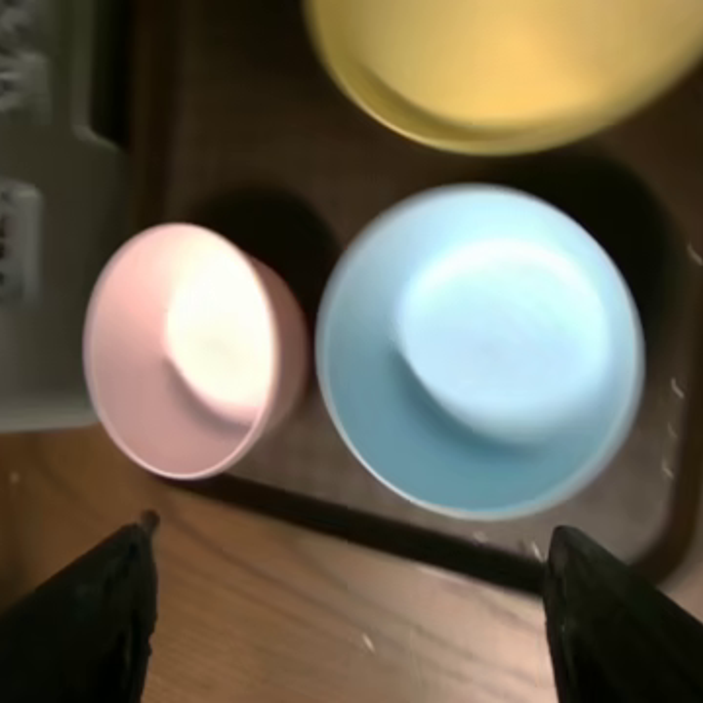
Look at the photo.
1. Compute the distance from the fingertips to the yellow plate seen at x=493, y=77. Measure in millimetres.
238 millimetres
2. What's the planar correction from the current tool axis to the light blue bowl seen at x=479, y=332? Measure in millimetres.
right: 58 millimetres / down: 36 millimetres
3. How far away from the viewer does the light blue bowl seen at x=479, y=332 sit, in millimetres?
272 millimetres
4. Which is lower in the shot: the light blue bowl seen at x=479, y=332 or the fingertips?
the fingertips
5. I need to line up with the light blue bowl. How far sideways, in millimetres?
right: 58 millimetres
